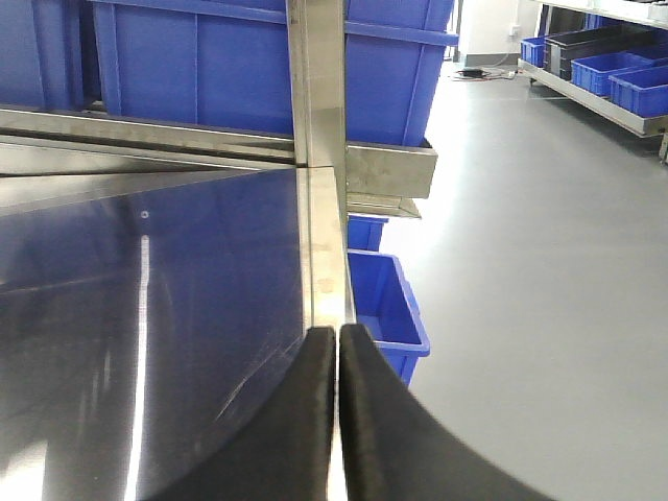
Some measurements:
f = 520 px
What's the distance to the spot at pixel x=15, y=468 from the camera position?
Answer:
About 0.9 ft from the camera.
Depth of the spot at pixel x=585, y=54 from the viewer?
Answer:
It's 11.7 ft away.
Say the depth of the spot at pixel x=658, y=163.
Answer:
Maybe 9.1 ft.
